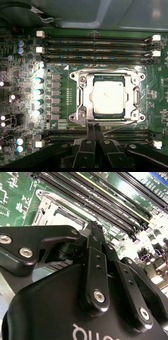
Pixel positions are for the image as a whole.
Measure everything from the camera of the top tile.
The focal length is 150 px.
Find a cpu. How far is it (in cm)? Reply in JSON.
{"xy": [109, 96], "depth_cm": 19.7}
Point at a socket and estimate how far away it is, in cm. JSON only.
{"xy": [79, 100], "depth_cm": 20.0}
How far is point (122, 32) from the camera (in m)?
0.207
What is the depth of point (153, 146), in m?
0.195
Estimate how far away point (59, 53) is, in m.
0.201
